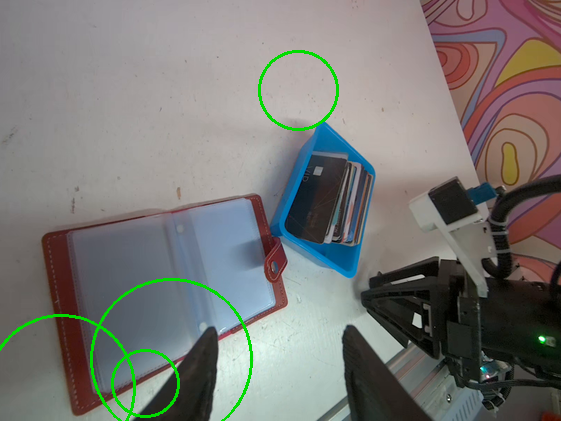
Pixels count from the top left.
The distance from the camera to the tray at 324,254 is 9.0 inches.
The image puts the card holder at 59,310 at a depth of 5.8 inches.
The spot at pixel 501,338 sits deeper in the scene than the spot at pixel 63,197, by 1.1 inches.
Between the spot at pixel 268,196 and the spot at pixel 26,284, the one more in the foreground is the spot at pixel 26,284.
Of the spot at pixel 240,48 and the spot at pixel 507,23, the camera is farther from the spot at pixel 507,23.
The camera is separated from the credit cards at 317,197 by 9.3 inches.
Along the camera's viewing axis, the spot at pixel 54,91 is 6.7 inches out.
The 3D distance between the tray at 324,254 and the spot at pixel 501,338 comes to 5.9 inches.
